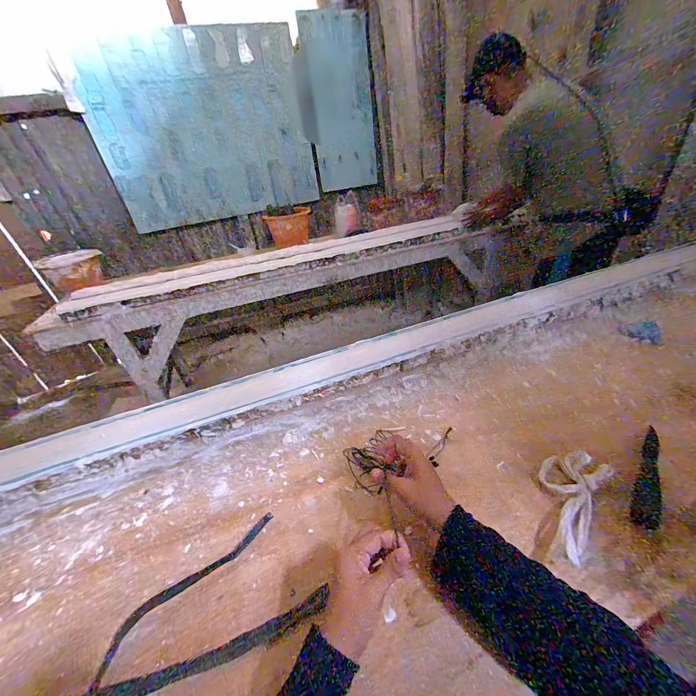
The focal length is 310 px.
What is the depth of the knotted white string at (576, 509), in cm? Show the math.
Edges: (609, 464), (574, 566)
Real size ≈ 14.6 cm
Apparent size = √((609 - 574)² + (566 - 464)²) = 108 px
Distance = focal length × real size / apparent size = 310 × 14.6 / 108 = 41.9 cm
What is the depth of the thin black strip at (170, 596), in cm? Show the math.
Edges: (87, 689), (268, 513)
Real size ≈ 30.5 cm
Apparent size = √((268 - 87)² + (689 - 513)²) = 252 px
Distance = focal length × real size / apparent size = 310 × 30.5 / 252 = 37.5 cm
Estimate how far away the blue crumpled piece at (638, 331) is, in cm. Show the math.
Edges: (620, 327), (662, 334)
Real size ≈ 9.5 cm
Apparent size = √((662 - 620)² + (334 - 327)²) = 43 px
Distance = focal length × real size / apparent size = 310 × 9.5 / 43 = 68.5 cm
